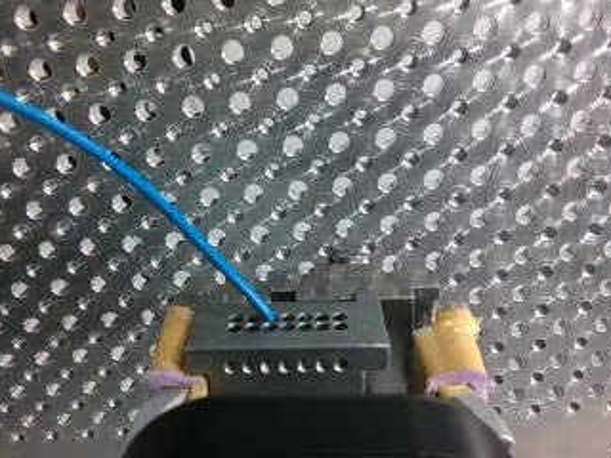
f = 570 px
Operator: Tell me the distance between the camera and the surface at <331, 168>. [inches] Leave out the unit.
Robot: 11.4
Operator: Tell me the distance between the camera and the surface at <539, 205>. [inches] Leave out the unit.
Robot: 11.4
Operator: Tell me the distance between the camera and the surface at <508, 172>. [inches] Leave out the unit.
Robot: 11.2
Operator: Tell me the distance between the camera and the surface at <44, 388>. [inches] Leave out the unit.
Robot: 13.9
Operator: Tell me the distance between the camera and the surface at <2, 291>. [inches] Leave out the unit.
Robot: 12.9
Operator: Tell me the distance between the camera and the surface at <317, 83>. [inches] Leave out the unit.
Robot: 10.8
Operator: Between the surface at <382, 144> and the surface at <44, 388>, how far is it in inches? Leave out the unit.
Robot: 9.9
